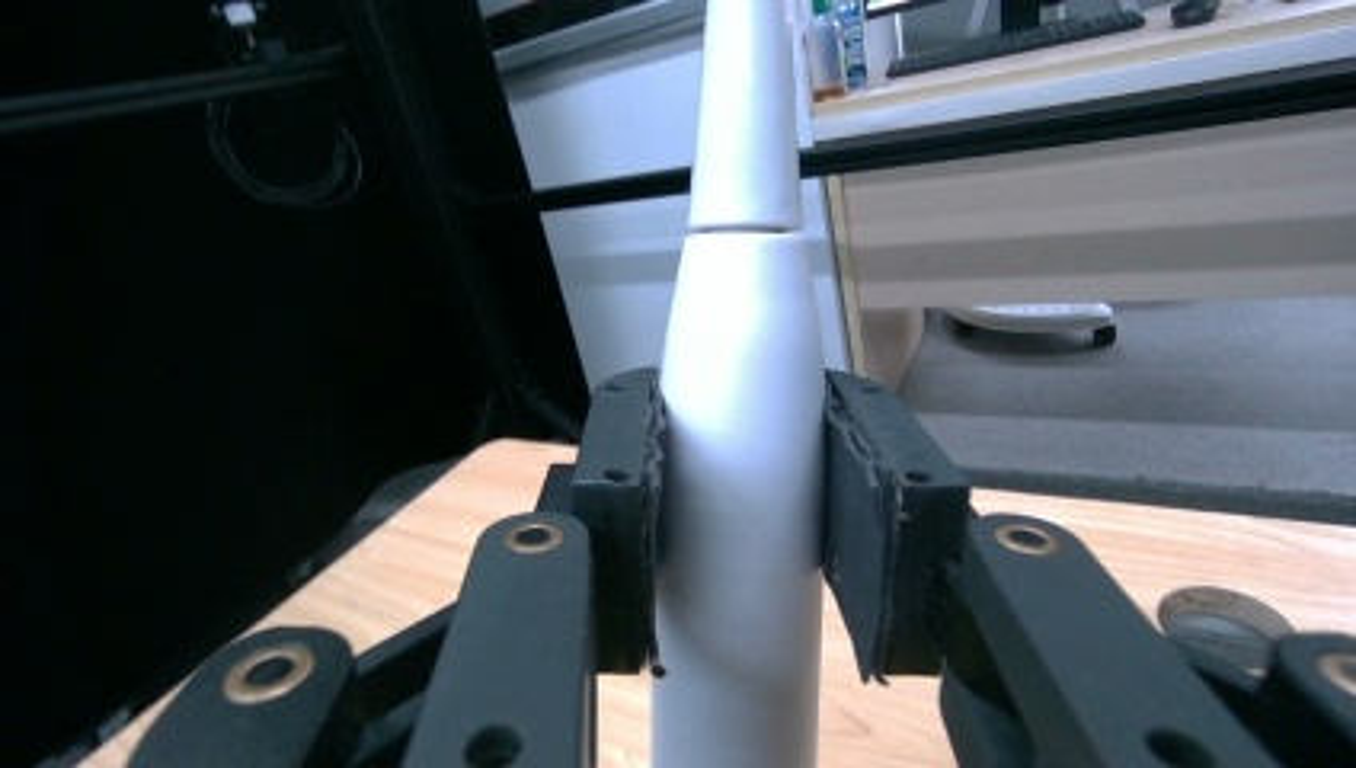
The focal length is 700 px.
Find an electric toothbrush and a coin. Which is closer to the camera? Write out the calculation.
Electric toothbrush: pixel (737, 398), depth ≈ 9.2 cm
Coin: pixel (1210, 619), depth ≈ 32.0 cm
Comparison: 9.2 < 32.0
Closer: electric toothbrush
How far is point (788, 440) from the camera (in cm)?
9.4
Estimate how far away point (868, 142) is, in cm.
99.0
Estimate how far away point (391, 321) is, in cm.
143.3
